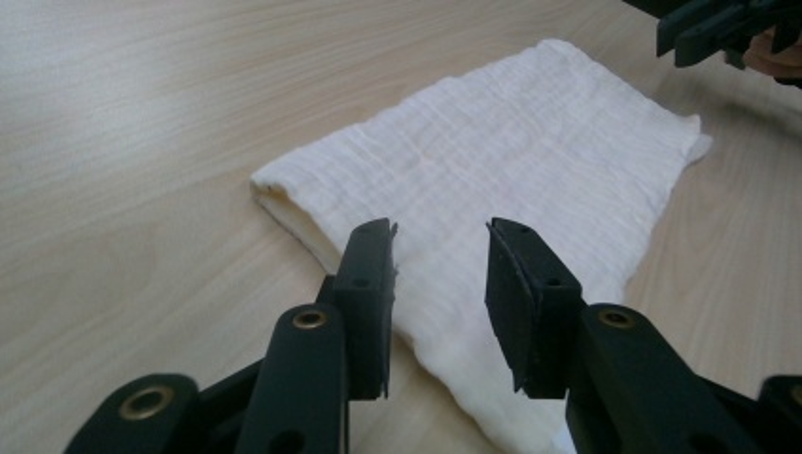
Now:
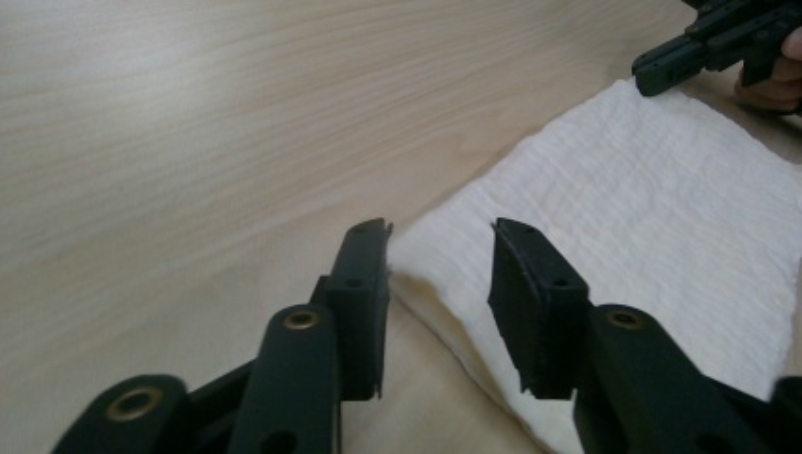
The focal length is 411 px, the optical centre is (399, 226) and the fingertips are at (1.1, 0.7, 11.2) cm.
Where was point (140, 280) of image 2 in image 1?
[36, 241]
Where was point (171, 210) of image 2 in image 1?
[70, 182]
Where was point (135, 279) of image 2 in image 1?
[31, 240]
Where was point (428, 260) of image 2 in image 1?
[304, 190]
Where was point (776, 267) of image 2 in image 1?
[643, 194]
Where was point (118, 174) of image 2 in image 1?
[17, 155]
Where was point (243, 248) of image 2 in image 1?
[139, 209]
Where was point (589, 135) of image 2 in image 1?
[475, 88]
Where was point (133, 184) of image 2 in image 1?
[32, 162]
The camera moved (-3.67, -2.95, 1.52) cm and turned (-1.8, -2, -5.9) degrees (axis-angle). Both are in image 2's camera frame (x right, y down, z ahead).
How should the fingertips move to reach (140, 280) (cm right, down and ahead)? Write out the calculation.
Same point in image 1: (36, 241)
Lens distortion: small
Without the rotation = (36, 241) rotated by (1.8, 2, 5.9) degrees = (62, 192)
Shift in y = 192 - 280 = -88 px
Pixels from centre = 192 - 226 = -34 px
Depth = (focal length · move down - pixels from centre · move ahead) / shift = (411 · (-2.95) - (-34) · 1.52) / (-88) = (-1212.45 - (-51.68)) / (-88) = -1160.77 / (-88) = 13.2 cm
Right of the camera = (x - centre x) · depth / focal length = (140 - 399) · 13.2 / 411 = -8.3 cm
Down from the camera = (y - centre y) · depth / focal length = (280 - 226) · 13.2 / 411 = 1.7 cm
From the fingertips = (right, down, depth) - fingertips = (-8.3, 1.7, 13.2) - (1.1, 0.7, 11.2) = (-9.4, 1.0, 2.0) cm
Is that point where the fingertips would close? no
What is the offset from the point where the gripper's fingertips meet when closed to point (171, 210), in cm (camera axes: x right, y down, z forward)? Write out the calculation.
Same point in image 1: (70, 182)
Lens distortion: small
Without the rotation = (70, 182) rotated by (1.8, 2, 5.9) degrees = (98, 138)
Shift in x = 98 - 171 = -73 px
Pixels from centre = 98 - 399 = -301 px
Depth = (focal length · move right - pixels from centre · move ahead) / shift = (411 · (-3.67) - (-301) · 1.52) / (-73) = (-1508.37 - (-457.52)) / (-73) = -1050.85 / (-73) = 14.4 cm
Right of the camera = (x - centre x) · depth / focal length = (171 - 399) · 14.4 / 411 = -8.0 cm
Down from the camera = (y - centre y) · depth / focal length = (210 - 226) · 14.4 / 411 = -0.6 cm
From the fingertips = (right, down, depth) - fingertips = (-8.0, -0.6, 14.4) - (1.1, 0.7, 11.2) = (-9.1, -1.3, 3.2) cm
Is that point where the fingertips would close? no
